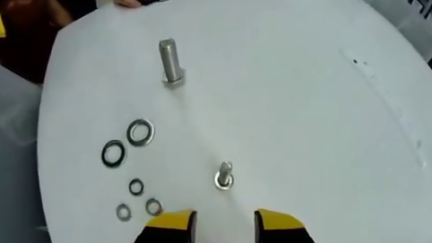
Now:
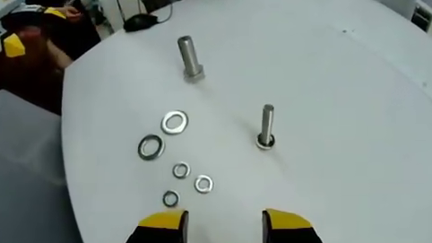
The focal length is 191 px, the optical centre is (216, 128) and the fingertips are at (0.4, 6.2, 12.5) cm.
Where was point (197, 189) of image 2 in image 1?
[148, 210]
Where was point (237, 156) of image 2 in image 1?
[194, 187]
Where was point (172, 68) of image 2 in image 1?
[153, 66]
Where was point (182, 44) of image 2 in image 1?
[163, 48]
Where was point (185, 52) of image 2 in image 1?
[165, 57]
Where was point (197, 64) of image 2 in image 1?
[178, 68]
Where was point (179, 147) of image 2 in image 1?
[141, 160]
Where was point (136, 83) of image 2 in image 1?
[115, 74]
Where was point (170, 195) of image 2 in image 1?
[124, 209]
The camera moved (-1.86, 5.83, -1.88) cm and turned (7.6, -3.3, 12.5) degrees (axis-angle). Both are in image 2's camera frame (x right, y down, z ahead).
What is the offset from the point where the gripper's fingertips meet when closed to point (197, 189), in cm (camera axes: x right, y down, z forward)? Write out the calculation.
Same point in image 1: (148, 210)
Lens distortion: too large to triangulate
Estimated depth ≈ 18.3 cm
Right of the camera ≈ -1.9 cm
Down from the camera ≈ 6.0 cm
From the fingertips = (right, down, depth) − fingertips = (-1.9, 6.0, 18.3) − (0.4, 6.2, 12.5) = (-2.3, -0.2, 5.8) cm
If I closed now, would that point be between the fingertips? no
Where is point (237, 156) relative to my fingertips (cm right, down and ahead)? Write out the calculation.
Same point in image 1: (194, 187)
Lens distortion: small
With the camera's turn undone = (194, 187) rotated by (-7.6, 3.3, -12.5) degrees = (221, 218)
Disparity in y = 218 − 156 = 62 px
Pixels from centre = 218 − 128 = 90 px
Depth = (focal length × move down − pixels from centre × move ahead) / disparity = (191 × 5.83 − 90 × (-1.88)) / 62 = (1113.53 − (-169.2)) / 62 = 1282.73 / 62 = 20.7 cm
Right of the camera = (x − centre x) × depth / focal length = (237 − 216) × 20.7 / 191 = 2.3 cm
Down from the camera = (y − centre y) × depth / focal length = (156 − 128) × 20.7 / 191 = 3.0 cm
From the fingertips = (right, down, depth) − fingertips = (2.3, 3.0, 20.7) − (0.4, 6.2, 12.5) = (1.9, -3.2, 8.2) cm
If I closed now, would that point be between the fingertips? no
